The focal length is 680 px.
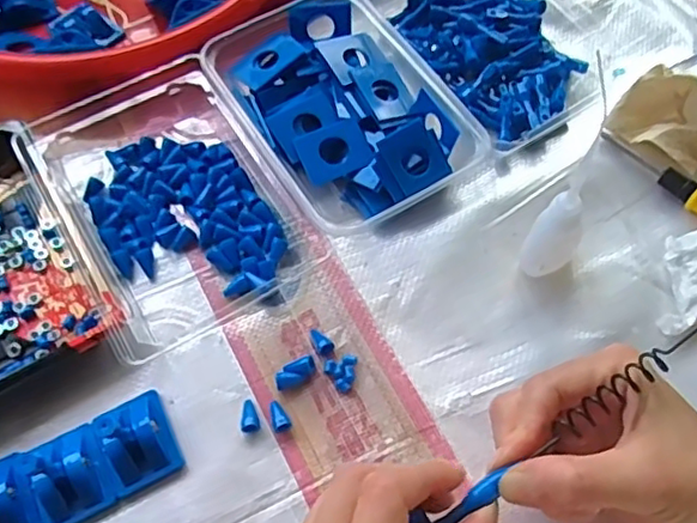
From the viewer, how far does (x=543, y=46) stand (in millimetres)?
445

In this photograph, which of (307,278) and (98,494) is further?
(307,278)

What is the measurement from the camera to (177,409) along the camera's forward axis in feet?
1.185

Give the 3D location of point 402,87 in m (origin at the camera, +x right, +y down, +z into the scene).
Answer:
(0.035, -0.110, 0.425)

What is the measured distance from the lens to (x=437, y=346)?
363 mm

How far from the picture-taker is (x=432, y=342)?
1.197 ft

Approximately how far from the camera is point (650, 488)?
250mm

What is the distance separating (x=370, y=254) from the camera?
39.3 cm

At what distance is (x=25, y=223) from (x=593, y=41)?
383 mm

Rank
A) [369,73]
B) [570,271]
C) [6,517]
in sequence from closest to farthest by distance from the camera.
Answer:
[6,517] < [570,271] < [369,73]

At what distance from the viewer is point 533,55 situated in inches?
17.50

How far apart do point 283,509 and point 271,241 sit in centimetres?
14.8

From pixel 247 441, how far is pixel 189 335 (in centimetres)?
6.8

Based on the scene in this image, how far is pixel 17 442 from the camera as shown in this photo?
1.187 ft

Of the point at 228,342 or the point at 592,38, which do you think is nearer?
the point at 228,342

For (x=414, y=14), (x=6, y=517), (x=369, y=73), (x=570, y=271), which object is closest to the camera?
(x=6, y=517)

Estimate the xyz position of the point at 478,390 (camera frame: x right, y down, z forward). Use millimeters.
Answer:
(69, 68, 350)

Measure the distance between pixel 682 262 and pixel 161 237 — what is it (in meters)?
0.301

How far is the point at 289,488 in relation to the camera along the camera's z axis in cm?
33.7

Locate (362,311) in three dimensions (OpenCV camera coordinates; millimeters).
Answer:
(9, 28, 375)

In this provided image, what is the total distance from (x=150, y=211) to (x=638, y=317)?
289 millimetres

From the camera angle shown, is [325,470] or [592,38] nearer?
[325,470]
